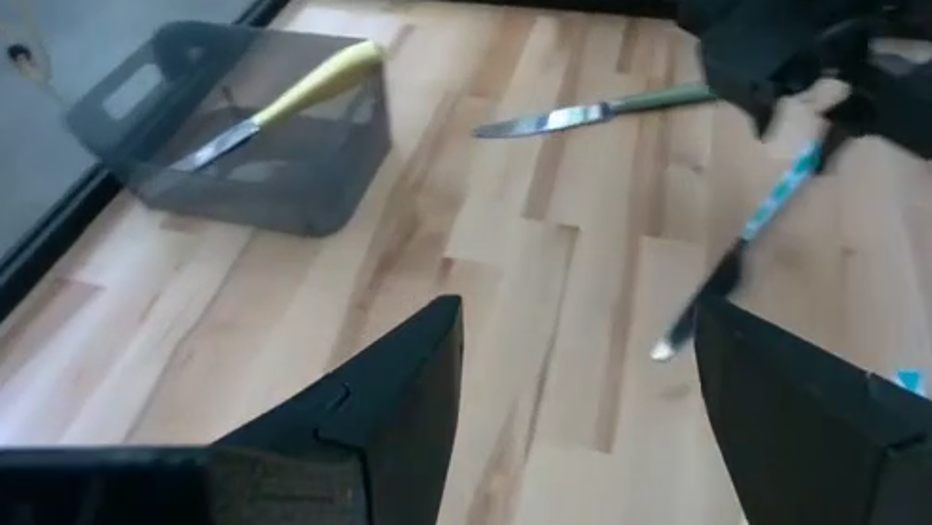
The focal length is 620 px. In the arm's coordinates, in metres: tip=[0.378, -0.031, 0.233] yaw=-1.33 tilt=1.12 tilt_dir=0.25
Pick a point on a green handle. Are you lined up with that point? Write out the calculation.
Green handle: at (681, 95)
Spot straight below the gripper: below the image
Gap right in the image ≈ 0.117 m
Gap up in the image ≈ 0.370 m
Image right, in the arm's axes = (cos(yaw), sin(yaw)) = (cos(-1.33), sin(-1.33)) = (0.238, -0.971)
Image up, in the arm's axes = (-sin(yaw), cos(yaw)) = (0.971, 0.238)
Move = gap right * image right + gap up * image up = 0.117 * (0.238, -0.971) + 0.370 * (0.971, 0.238) = (0.387, -0.026) m
New position = tip + move = (0.378, -0.031) + (0.387, -0.026) = (0.765, -0.057) m
Length of the move = sqrt(0.387^2 + (-0.026)^2) = 0.388 m
Lined up (within 0.02 m)? 0.388 >= 0.02, so no
